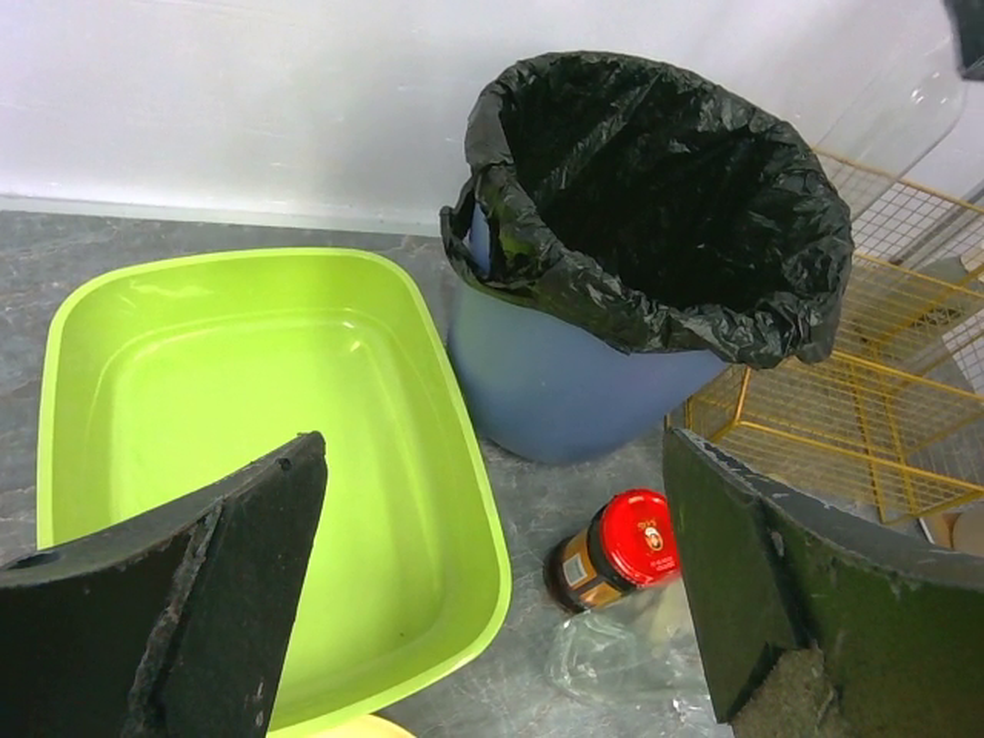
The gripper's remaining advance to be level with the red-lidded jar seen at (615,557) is 7.8 cm.
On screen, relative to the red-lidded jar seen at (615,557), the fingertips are higher.
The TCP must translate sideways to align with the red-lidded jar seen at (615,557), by 7.7 cm to the right.
